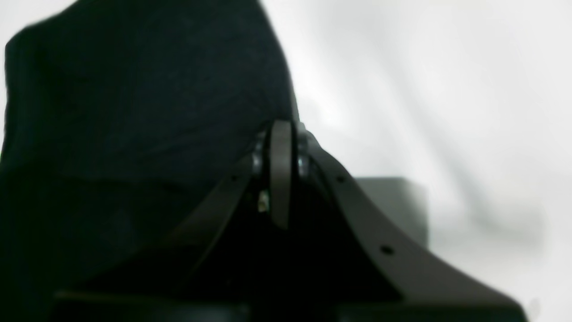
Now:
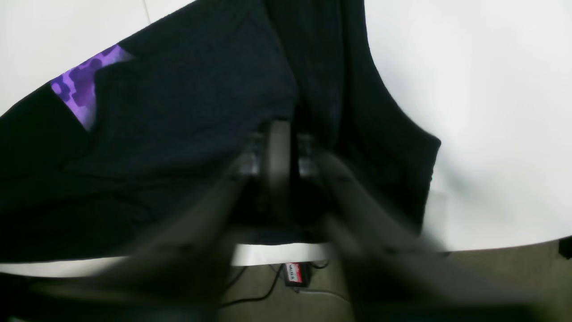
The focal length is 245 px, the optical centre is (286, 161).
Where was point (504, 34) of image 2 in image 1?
out of view
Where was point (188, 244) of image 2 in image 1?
on the gripper
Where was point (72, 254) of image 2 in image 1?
out of view
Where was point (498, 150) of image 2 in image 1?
out of view
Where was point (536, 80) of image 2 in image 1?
out of view
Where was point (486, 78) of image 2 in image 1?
out of view
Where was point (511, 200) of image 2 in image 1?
out of view
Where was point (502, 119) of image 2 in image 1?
out of view
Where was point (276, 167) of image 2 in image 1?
moved
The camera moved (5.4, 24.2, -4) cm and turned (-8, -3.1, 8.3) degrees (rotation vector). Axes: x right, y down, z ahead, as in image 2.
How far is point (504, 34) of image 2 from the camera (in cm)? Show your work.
In image 1: out of view, so can't triangulate
Estimated depth ≈ 14.9 cm
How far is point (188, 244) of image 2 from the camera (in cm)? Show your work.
In image 1: it moves with the camera, so can't triangulate
Estimated depth ≈ 5.8 cm
